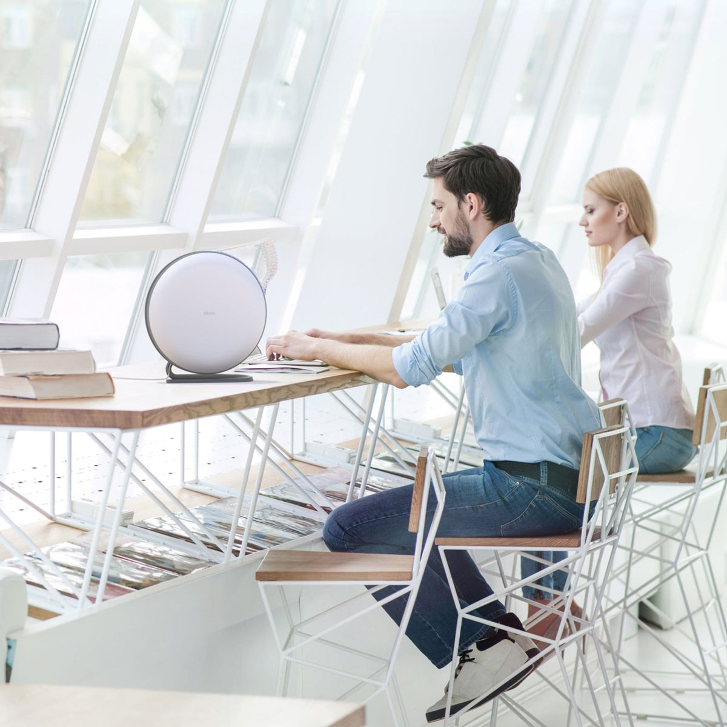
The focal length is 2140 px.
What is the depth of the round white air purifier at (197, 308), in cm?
444.3
